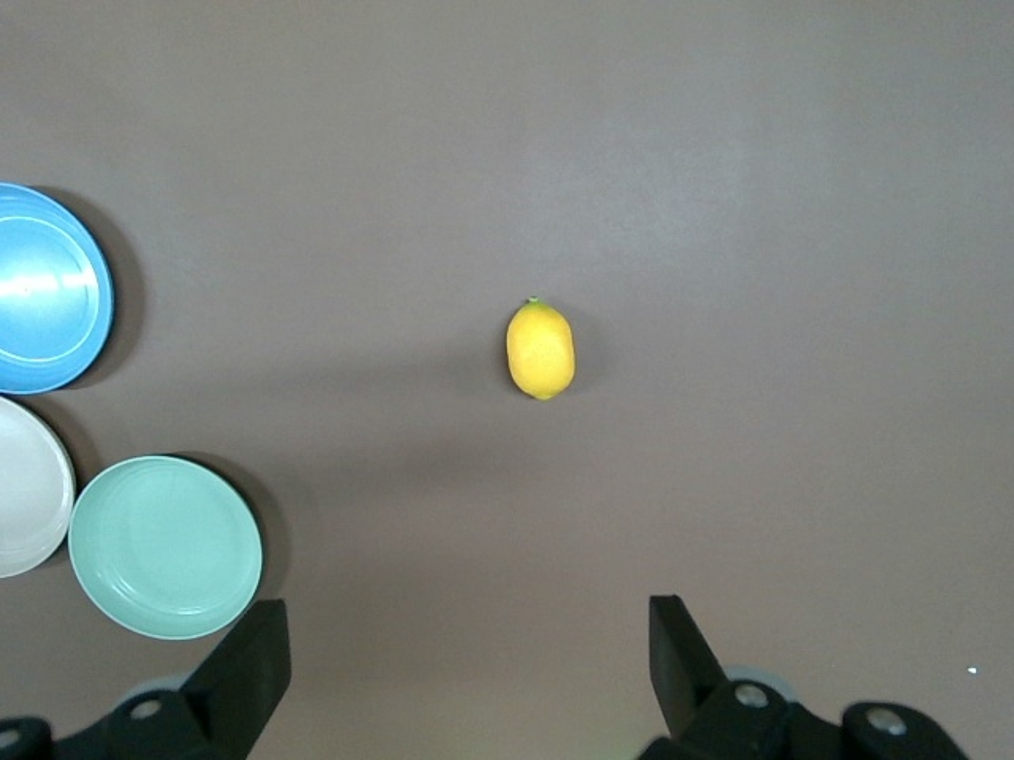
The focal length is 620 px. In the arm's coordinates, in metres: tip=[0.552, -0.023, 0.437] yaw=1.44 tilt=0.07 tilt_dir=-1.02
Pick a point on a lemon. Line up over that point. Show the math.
Lemon: pixel (541, 341)
Where the gripper would land: (519, 378)
Gap right in the picture ≈ 0.020 m
Gap up in the picture ≈ 0.035 m
Picture right, in the arm's axes = (cos(yaw), sin(yaw)) = (cos(1.44), sin(1.44)) = (0.130, 0.991)
Picture up, in the arm's axes = (-sin(yaw), cos(yaw)) = (-0.991, 0.130)
Move = gap right × picture right + gap up × picture up = 0.020 × (0.130, 0.991) + 0.035 × (-0.991, 0.130) = (-0.032, 0.024) m
Target = tip + move = (0.552, -0.023) + (-0.032, 0.024) = (0.520, 0.001) m
Distance to move = √((-0.032)² + 0.024²) = 0.040 m
Already lined up (within 0.02 m)? 0.040 ≥ 0.02, so no
